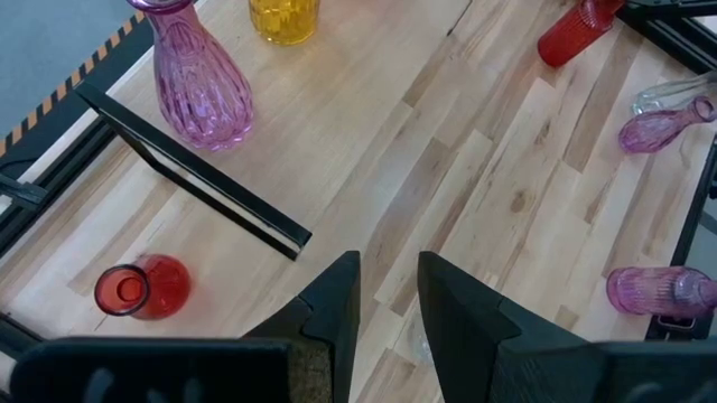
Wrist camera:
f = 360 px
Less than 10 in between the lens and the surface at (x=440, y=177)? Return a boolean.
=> False
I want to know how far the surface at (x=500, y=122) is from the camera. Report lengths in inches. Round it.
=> 21
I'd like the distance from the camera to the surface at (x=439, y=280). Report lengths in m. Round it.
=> 0.08
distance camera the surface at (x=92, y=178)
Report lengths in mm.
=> 411
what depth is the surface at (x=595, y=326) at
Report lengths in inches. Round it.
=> 19
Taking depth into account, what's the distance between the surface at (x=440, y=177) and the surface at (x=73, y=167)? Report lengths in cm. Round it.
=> 44
